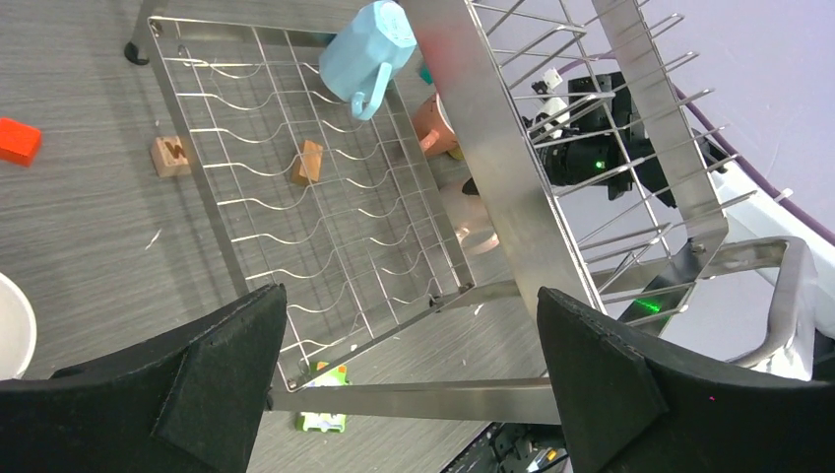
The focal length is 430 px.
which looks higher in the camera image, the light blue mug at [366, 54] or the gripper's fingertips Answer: the light blue mug at [366, 54]
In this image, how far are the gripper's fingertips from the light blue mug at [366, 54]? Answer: 399 millimetres
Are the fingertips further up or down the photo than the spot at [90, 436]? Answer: up
